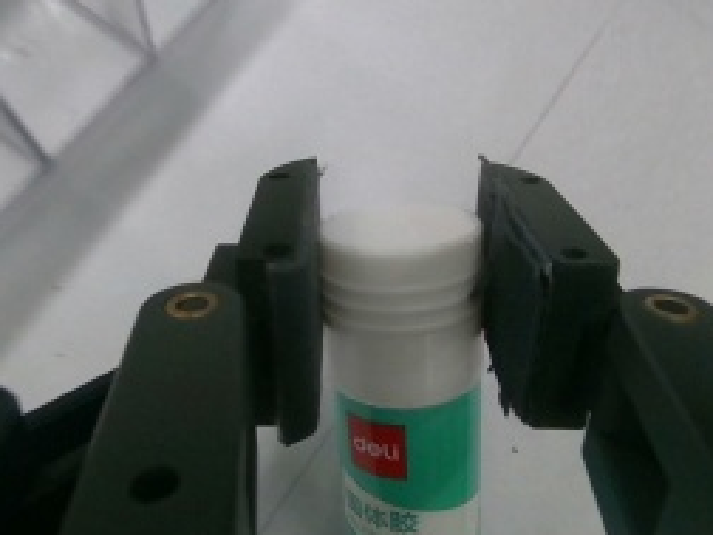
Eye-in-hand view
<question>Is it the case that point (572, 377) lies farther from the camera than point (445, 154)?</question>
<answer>No</answer>
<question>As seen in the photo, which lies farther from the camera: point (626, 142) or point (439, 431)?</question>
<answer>Point (626, 142)</answer>
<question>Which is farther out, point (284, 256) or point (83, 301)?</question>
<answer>Point (83, 301)</answer>
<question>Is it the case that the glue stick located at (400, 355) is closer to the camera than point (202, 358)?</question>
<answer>No</answer>
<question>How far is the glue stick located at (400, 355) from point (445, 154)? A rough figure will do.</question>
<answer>4in</answer>
